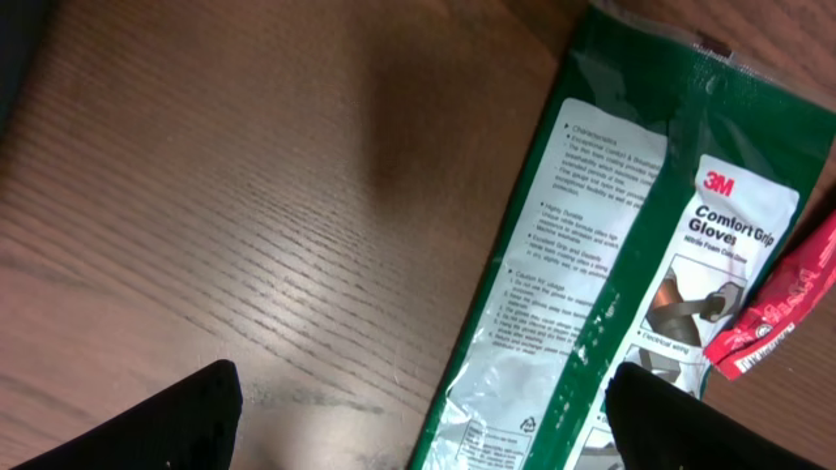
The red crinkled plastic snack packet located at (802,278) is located 21.2 centimeters from the end effector's fingertips.
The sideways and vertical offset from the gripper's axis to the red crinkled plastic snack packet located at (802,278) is 18.3 centimeters right and 3.5 centimeters down.
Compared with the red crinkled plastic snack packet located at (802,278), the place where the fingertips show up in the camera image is lower.
